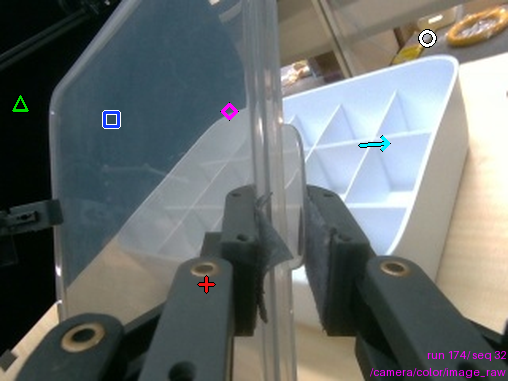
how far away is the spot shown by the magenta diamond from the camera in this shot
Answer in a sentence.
The depth is 169mm.
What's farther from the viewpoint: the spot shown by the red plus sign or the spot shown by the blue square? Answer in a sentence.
The spot shown by the blue square is more distant.
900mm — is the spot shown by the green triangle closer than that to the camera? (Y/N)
N.
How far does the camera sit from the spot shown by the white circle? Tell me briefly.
Maybe 1865mm.
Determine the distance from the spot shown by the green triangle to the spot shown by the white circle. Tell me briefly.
Close to 1946mm.
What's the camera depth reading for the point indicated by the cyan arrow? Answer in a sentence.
That's 299mm.
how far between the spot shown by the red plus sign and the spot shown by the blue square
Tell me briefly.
Just about 229mm.
